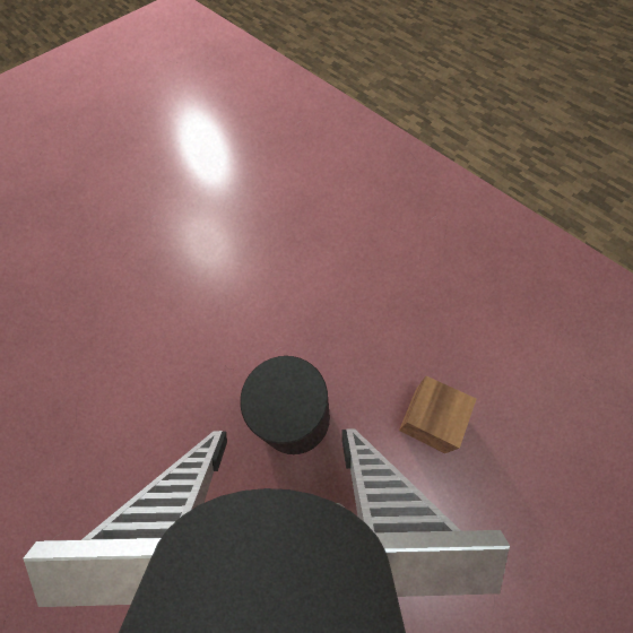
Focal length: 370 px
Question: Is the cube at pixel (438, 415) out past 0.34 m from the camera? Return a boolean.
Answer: False

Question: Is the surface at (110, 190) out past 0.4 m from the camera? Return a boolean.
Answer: False

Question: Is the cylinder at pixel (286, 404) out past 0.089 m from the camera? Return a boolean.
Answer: True

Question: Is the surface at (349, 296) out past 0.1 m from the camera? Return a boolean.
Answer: True

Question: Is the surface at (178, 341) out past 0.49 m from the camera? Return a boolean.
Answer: False

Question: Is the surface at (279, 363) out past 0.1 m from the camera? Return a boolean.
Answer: True

